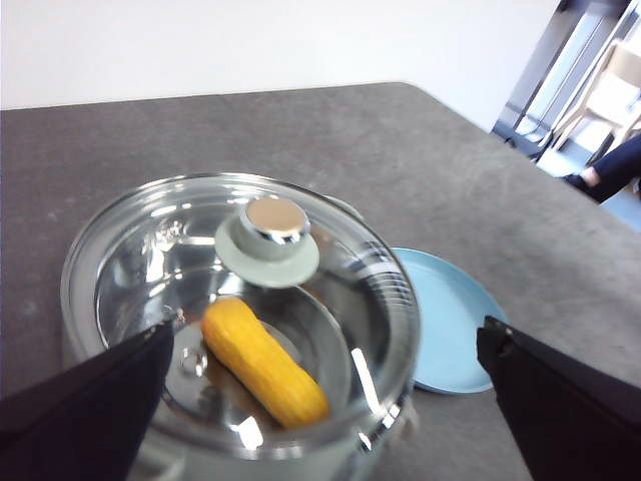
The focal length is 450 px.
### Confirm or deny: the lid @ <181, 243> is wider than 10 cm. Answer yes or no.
yes

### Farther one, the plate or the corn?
the plate

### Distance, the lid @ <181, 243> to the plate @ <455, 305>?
approx. 34.4 cm

